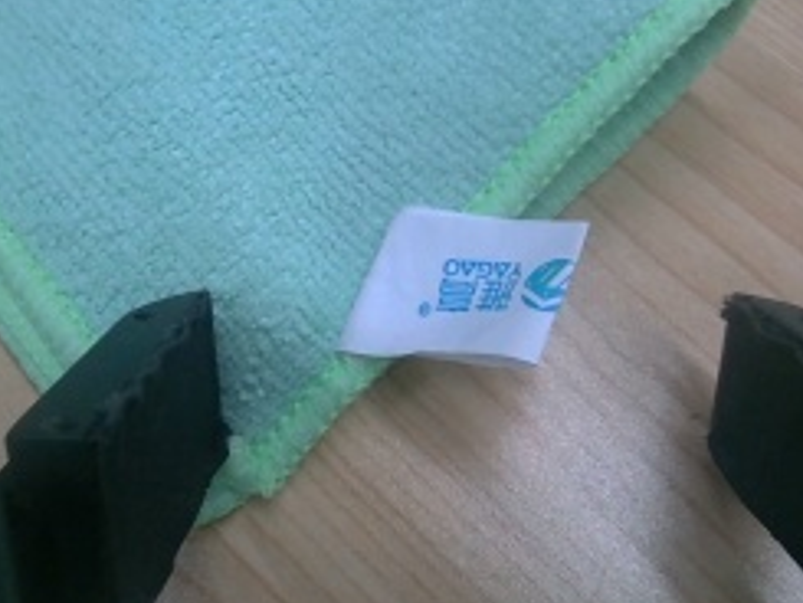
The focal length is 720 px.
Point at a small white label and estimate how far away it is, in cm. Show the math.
Position in the image: (460, 296)
Endpoints: (368, 278), (560, 298)
Apparent span = √((560 - 368)² + (298 - 278)²) = 193 px
Actual span ≈ 2.4 cm
Distance from the camera = focal length × actual span / apparent span = 720 × 2.4 / 193 = 9.0 cm
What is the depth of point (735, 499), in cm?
10.0
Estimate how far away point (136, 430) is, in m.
0.067
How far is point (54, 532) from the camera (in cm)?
6.2
